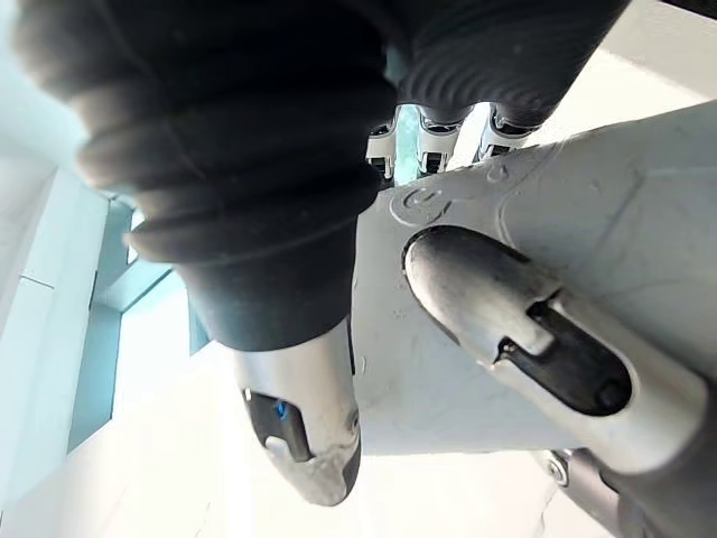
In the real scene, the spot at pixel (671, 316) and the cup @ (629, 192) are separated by 0.028 m, point to point.
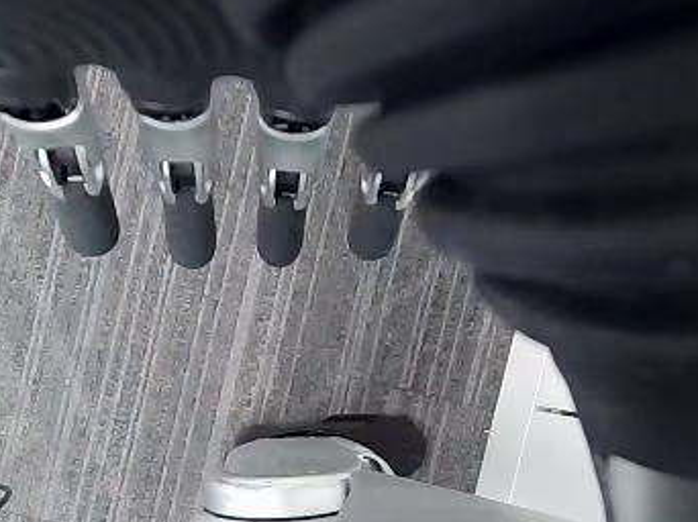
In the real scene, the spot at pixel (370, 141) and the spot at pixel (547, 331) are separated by 0.031 m, point to point.
